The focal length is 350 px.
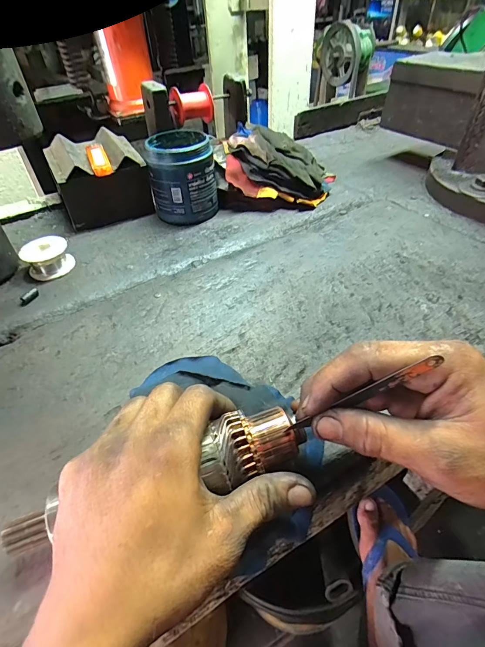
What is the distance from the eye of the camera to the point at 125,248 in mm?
466

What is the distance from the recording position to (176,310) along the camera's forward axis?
1.244 ft

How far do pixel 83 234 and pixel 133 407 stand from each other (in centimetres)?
36.3

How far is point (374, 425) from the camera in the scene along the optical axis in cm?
18.2

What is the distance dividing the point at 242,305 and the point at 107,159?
0.284 m

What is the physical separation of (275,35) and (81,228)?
1.959 feet

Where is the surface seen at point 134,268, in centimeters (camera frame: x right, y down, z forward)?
(-13.4, -6.8, 43.1)

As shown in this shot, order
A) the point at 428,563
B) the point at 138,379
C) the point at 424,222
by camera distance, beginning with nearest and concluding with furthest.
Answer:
the point at 138,379
the point at 428,563
the point at 424,222

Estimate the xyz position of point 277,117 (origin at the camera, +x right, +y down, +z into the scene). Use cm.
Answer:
(8.4, -49.0, 82.8)

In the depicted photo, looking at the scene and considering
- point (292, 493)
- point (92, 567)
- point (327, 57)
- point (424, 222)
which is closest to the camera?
point (92, 567)

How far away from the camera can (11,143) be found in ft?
1.040

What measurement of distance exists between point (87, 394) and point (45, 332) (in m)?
0.097

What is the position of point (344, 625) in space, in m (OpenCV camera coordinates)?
(0.236, 0.699, 0.806)

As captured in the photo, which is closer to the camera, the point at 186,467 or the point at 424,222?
the point at 186,467

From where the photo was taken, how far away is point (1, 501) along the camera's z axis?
0.835ft

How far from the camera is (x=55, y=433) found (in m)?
0.291

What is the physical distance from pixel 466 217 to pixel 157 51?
2.382 ft

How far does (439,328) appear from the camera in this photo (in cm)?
34.3

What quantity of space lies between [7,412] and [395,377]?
0.317 meters

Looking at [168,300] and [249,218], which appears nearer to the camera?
[168,300]

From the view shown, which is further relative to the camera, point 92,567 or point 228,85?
point 228,85

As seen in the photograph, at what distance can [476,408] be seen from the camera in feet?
0.549

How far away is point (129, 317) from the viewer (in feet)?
1.226
